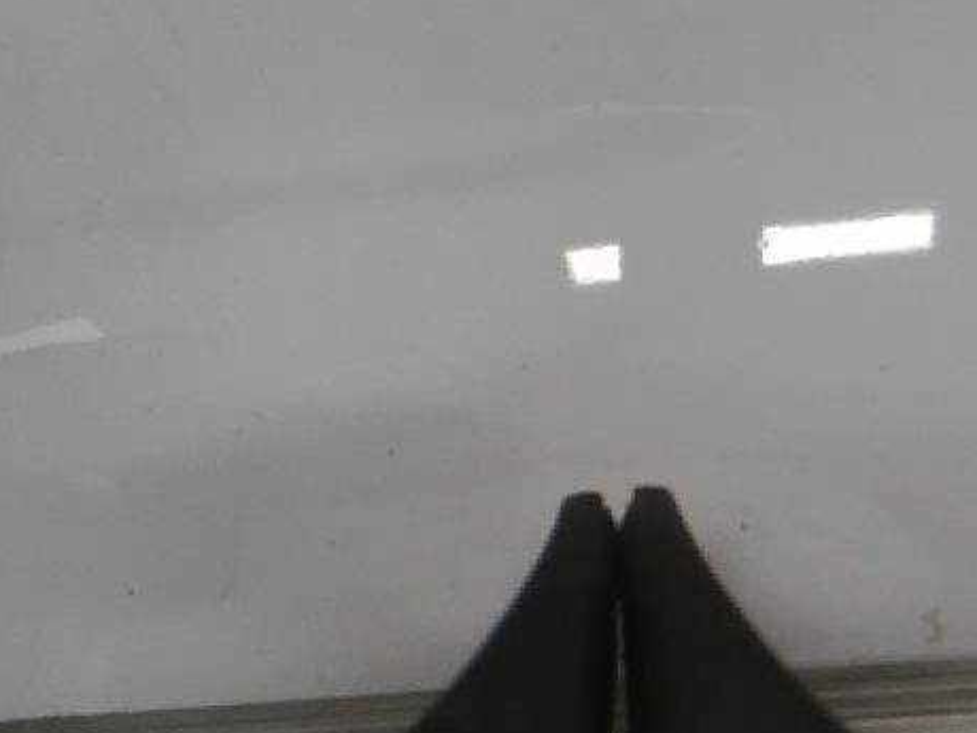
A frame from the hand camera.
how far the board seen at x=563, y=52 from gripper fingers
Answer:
~79mm
